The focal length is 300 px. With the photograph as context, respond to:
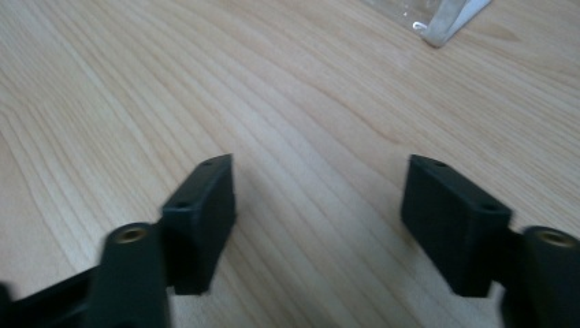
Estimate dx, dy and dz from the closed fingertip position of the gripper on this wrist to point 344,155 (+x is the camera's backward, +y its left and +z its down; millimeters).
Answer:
(-5, -13, -10)

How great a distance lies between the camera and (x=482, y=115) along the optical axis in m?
0.126

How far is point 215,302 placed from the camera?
0.092 metres

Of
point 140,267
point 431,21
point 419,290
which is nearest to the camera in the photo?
point 140,267

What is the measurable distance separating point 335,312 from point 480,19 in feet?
0.537

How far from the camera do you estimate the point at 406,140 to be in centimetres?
12.1

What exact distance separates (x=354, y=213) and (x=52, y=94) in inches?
5.65

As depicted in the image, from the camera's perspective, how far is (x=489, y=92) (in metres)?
0.132

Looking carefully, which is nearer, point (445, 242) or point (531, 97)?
point (445, 242)

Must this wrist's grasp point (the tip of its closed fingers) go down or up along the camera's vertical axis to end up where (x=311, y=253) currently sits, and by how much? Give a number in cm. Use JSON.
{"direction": "down", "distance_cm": 2.3}

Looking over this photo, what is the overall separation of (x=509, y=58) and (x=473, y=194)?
0.115 m

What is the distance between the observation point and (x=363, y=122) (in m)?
0.125

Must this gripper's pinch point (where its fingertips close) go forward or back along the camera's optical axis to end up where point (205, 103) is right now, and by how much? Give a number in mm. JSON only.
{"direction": "forward", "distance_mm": 19}

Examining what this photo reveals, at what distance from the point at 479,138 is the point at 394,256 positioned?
63mm

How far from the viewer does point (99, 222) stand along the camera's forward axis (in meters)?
0.105

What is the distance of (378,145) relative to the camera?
4.70 inches

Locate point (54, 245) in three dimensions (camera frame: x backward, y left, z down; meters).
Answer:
(-0.102, 0.081, 0.028)

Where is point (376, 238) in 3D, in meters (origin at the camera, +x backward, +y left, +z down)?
(-0.101, -0.030, 0.026)

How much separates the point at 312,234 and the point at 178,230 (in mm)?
50

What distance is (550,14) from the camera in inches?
6.21

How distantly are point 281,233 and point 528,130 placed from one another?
0.110m

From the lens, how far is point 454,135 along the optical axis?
0.121 m

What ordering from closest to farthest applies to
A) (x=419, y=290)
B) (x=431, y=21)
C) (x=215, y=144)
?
(x=419, y=290)
(x=215, y=144)
(x=431, y=21)

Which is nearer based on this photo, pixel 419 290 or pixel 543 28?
pixel 419 290

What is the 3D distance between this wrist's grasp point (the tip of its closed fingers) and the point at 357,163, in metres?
0.019

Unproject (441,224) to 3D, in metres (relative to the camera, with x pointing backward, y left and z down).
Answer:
(-0.073, -0.037, 0.015)
